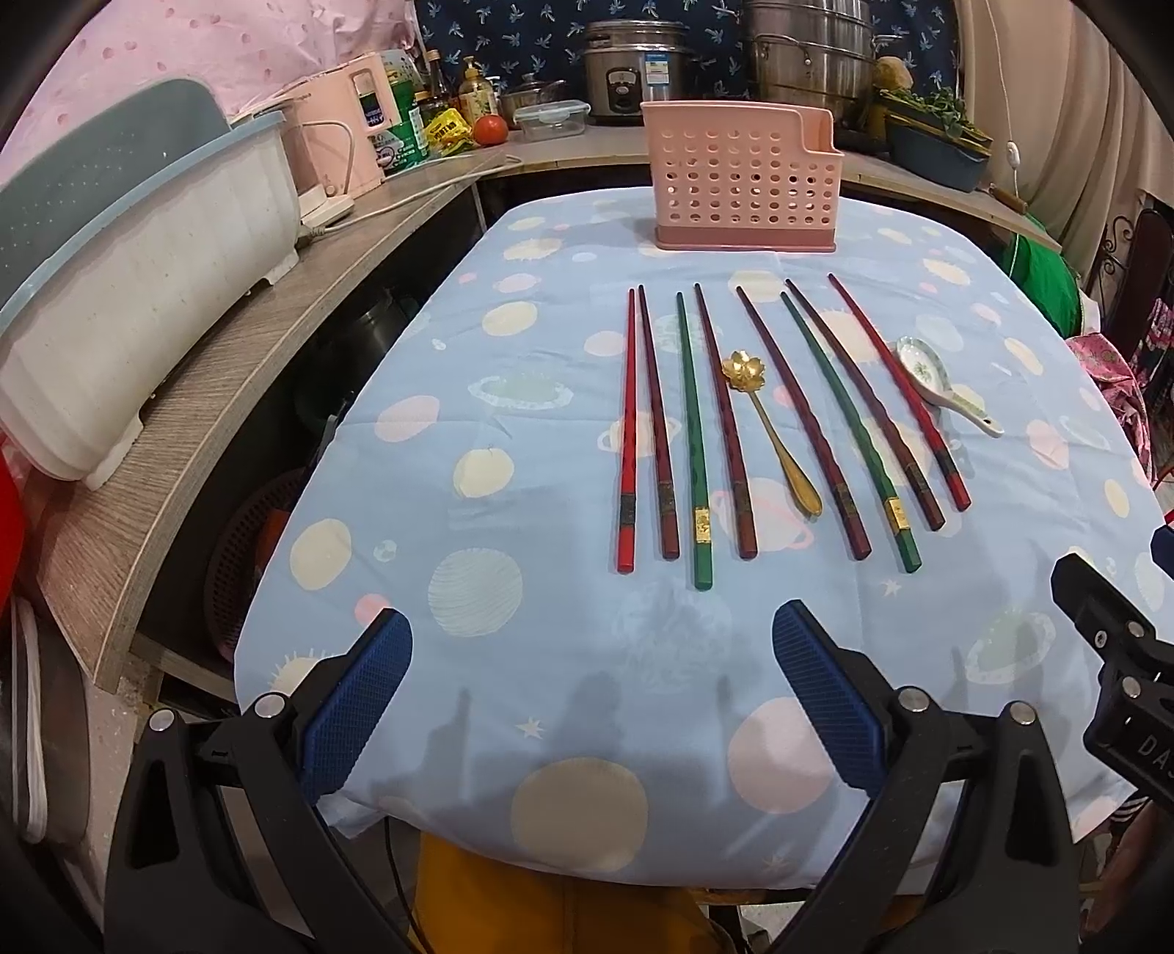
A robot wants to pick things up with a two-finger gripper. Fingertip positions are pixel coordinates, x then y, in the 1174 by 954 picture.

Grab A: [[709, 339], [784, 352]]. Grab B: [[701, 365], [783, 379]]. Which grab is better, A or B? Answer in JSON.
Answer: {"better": "B", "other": "misses"}

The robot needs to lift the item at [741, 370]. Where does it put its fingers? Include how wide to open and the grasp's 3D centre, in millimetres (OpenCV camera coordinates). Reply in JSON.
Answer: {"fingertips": [[704, 368], [779, 379]], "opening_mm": 47, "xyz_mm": [94, -63, 261]}

